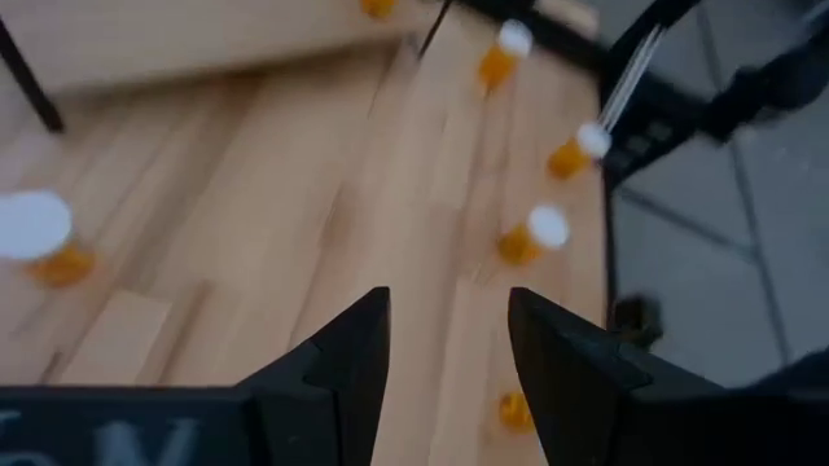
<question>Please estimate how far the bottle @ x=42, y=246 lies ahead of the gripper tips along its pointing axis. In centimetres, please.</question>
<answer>13.5 centimetres</answer>
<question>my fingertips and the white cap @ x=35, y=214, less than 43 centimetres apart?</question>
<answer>Yes</answer>
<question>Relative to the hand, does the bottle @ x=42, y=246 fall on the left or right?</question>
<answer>Left</answer>
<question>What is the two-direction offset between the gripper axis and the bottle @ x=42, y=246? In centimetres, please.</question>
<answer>23.6 centimetres left; 3.5 centimetres down</answer>
